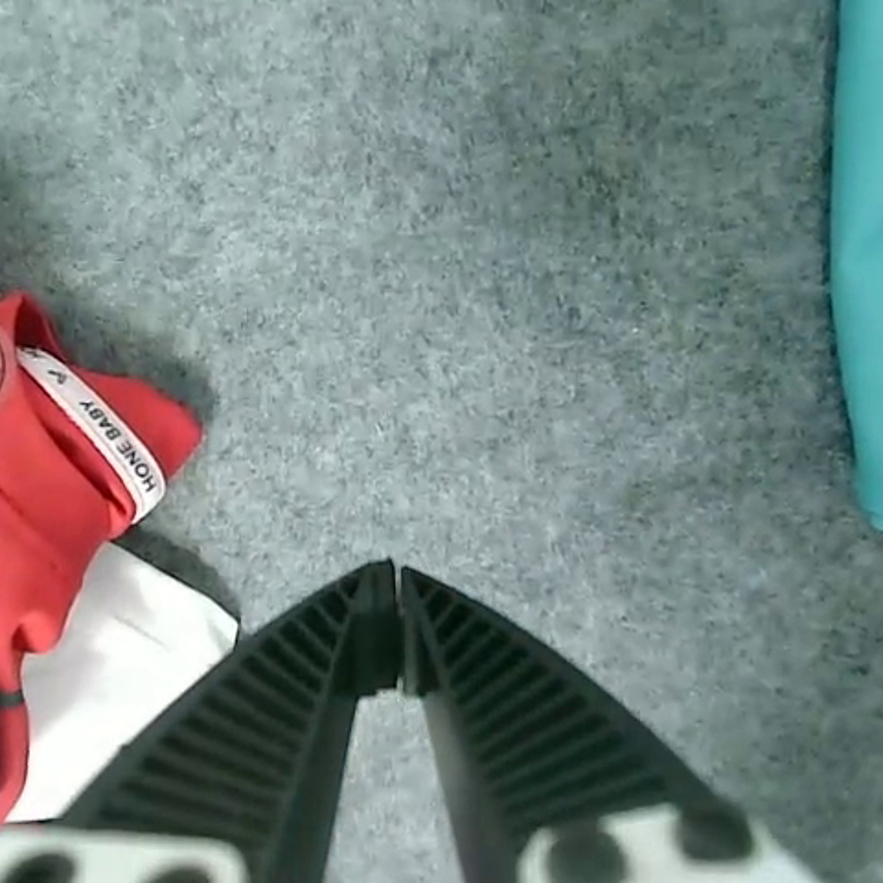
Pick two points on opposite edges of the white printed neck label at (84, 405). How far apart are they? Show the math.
Actual size ~ 4.8 cm
Opposite edges: (45, 351), (156, 505)
Size in pixels = sqrt((156 - 45)**2 + (505 - 351)**2) = 190 px
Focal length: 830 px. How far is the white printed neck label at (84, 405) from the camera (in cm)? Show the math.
Depth = focal length * actual size / size in pixels = 830 * 4.8 / 190 = 21.0 cm
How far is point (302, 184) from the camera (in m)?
0.217
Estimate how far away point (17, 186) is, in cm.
22.1
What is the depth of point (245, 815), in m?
0.082
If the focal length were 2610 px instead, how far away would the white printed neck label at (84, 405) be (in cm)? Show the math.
Depth = focal length * actual size / size in pixels = 2610 * 4.8 / 190 = 65.9 cm
